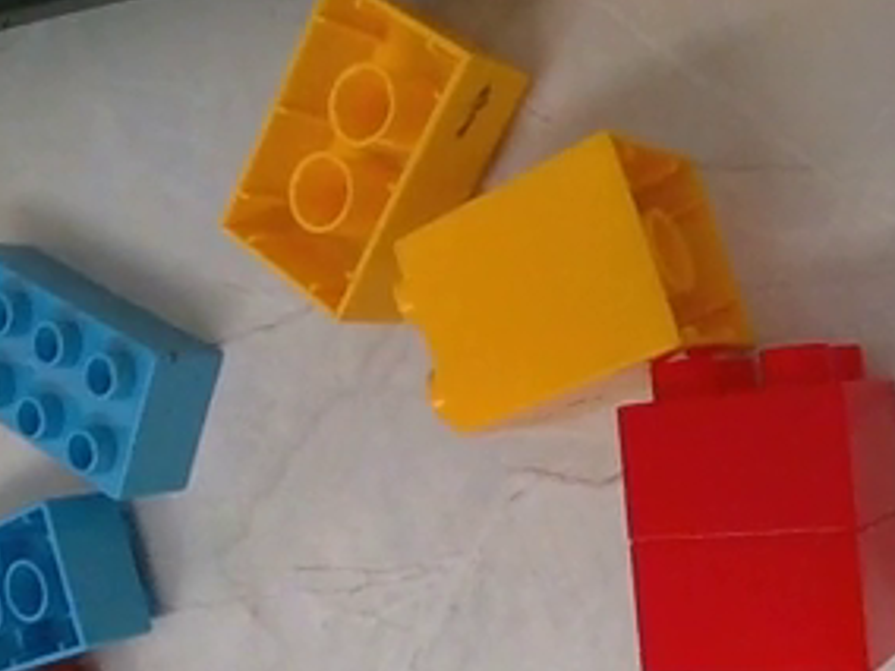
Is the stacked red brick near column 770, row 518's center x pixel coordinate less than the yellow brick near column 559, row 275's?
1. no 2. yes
1

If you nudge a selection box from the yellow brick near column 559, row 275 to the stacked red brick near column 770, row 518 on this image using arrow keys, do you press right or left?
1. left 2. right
2

